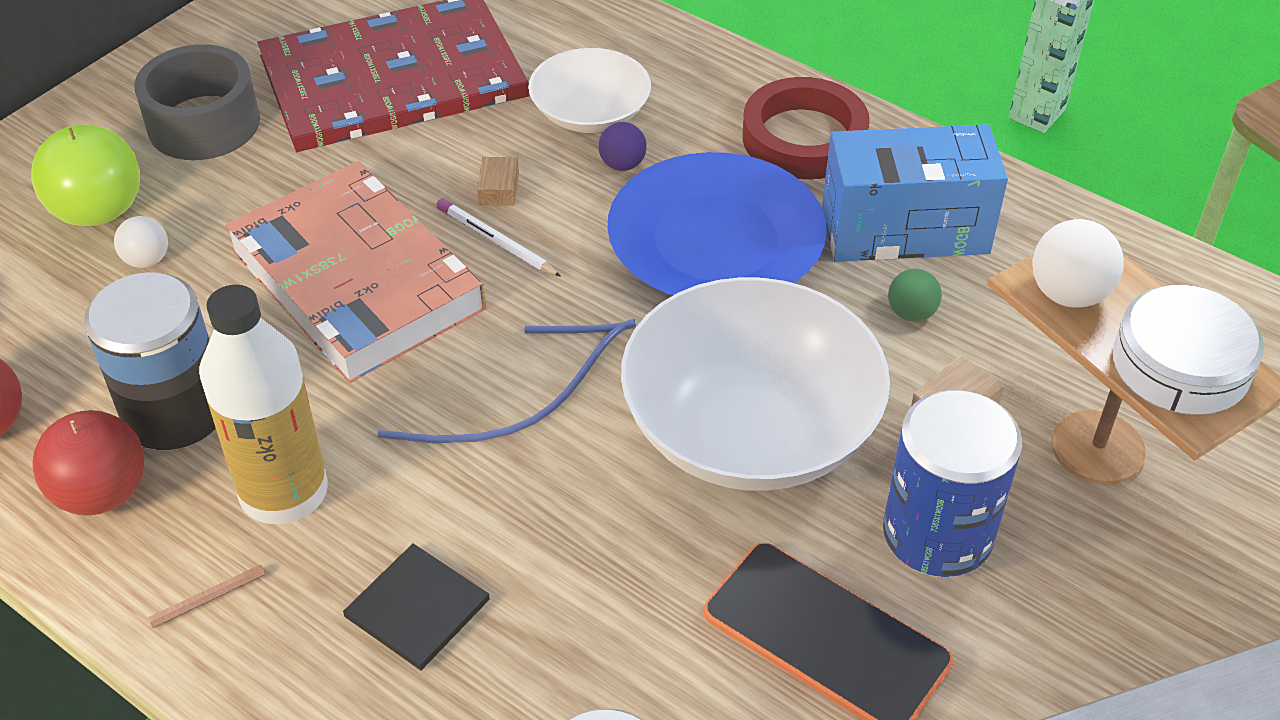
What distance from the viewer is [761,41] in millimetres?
2886

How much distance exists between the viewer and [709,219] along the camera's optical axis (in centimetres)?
125.4

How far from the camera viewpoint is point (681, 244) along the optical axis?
1234 millimetres

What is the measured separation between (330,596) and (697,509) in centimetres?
25.0

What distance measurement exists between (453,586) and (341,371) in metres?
0.215

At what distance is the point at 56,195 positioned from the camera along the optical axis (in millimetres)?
1204

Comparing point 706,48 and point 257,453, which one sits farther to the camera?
point 706,48

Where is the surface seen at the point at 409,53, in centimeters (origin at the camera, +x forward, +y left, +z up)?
(137.8, 20.3, 26.9)

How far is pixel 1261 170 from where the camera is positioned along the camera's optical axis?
2.649m

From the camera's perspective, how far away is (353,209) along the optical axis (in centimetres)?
122.4

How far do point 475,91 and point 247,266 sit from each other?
258mm

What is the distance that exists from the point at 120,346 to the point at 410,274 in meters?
0.235

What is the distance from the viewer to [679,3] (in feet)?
9.725

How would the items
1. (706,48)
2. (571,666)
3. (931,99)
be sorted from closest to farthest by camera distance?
(571,666)
(706,48)
(931,99)

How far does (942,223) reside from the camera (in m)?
1.204

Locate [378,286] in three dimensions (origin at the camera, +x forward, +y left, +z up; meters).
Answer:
(1.168, 0.195, 0.055)

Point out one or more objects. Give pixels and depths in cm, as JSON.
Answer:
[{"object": "phone", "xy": [828, 636], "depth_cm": 99.0}]

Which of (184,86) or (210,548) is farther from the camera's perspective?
(184,86)
